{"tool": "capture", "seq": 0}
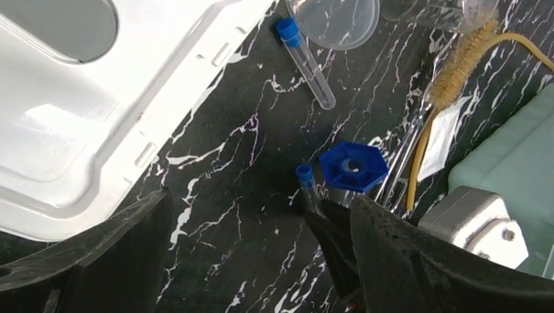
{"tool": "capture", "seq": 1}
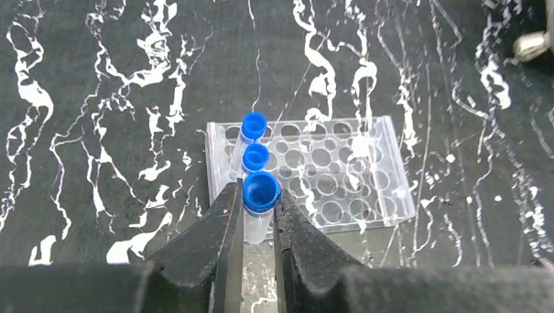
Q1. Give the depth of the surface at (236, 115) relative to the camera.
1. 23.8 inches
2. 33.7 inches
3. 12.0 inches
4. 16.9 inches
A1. 3. 12.0 inches

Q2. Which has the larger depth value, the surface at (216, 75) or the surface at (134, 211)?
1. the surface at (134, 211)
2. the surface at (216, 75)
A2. 2. the surface at (216, 75)

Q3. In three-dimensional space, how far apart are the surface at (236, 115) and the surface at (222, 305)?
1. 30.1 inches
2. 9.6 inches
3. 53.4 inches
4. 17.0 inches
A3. 2. 9.6 inches

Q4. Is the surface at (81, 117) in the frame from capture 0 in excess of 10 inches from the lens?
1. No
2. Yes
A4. 1. No

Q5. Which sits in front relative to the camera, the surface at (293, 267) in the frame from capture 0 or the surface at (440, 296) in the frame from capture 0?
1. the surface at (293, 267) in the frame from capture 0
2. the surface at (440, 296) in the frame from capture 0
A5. 2. the surface at (440, 296) in the frame from capture 0

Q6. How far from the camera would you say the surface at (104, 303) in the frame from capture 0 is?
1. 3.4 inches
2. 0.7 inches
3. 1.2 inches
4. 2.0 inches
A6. 1. 3.4 inches

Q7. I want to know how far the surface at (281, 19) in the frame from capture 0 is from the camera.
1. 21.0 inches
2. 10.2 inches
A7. 2. 10.2 inches

